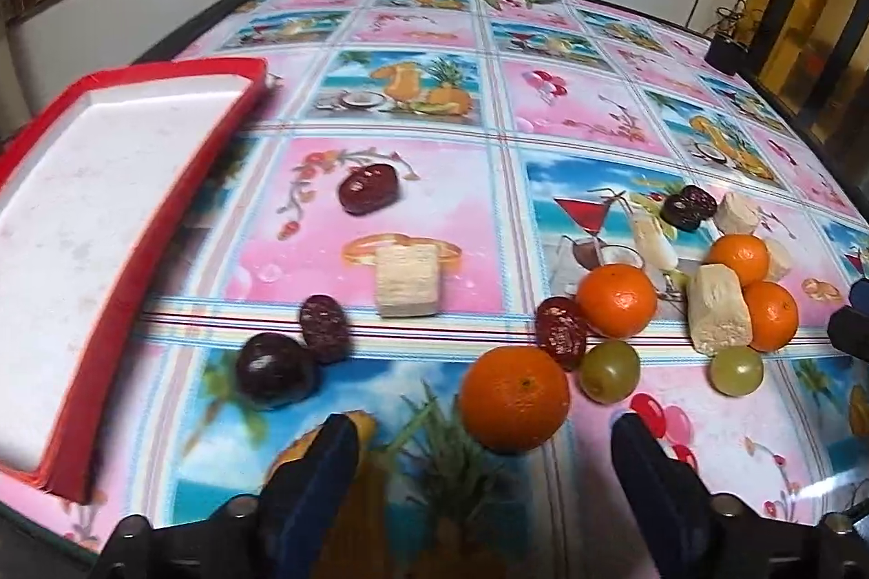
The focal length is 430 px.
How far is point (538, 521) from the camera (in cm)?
13.1
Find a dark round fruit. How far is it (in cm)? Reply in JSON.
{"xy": [277, 370], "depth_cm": 12.8}
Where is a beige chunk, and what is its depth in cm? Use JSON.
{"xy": [717, 308], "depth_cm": 17.4}
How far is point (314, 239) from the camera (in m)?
0.188
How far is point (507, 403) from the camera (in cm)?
12.7
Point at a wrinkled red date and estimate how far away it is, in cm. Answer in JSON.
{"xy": [560, 323], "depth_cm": 16.3}
